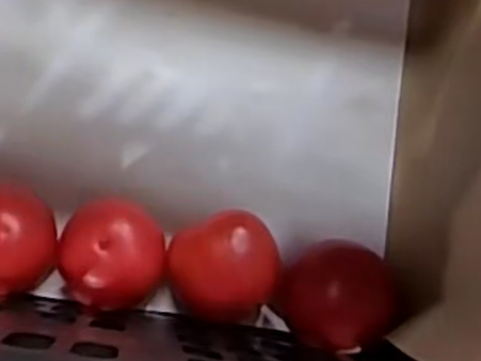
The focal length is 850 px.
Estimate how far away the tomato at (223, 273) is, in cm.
49.6
